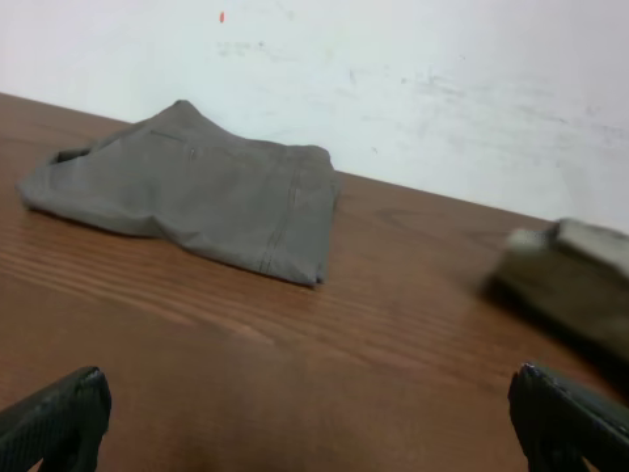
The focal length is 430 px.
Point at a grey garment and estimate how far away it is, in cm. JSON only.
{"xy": [181, 182], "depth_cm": 41.2}
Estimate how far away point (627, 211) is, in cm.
58.2
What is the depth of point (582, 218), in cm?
59.4
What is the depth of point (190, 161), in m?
0.432
